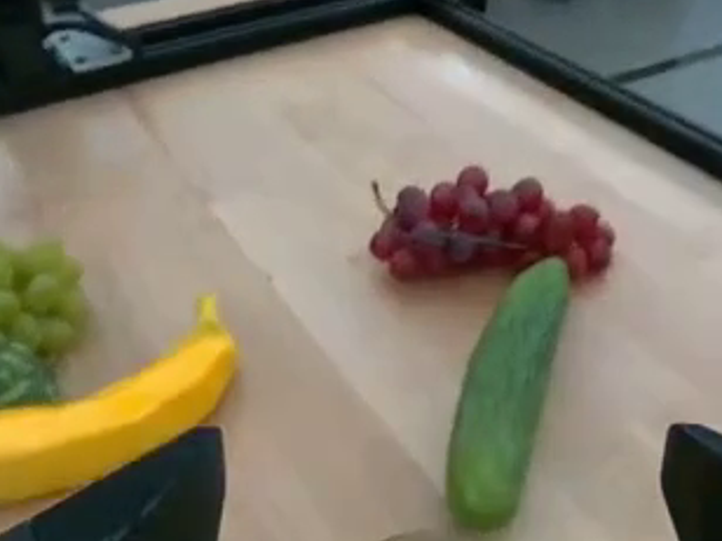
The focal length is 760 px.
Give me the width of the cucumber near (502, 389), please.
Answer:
~3.4 cm
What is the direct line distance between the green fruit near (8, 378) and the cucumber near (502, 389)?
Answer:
~21.7 cm
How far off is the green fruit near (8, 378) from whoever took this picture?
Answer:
~33.4 cm
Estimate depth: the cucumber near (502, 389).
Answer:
~32.1 cm
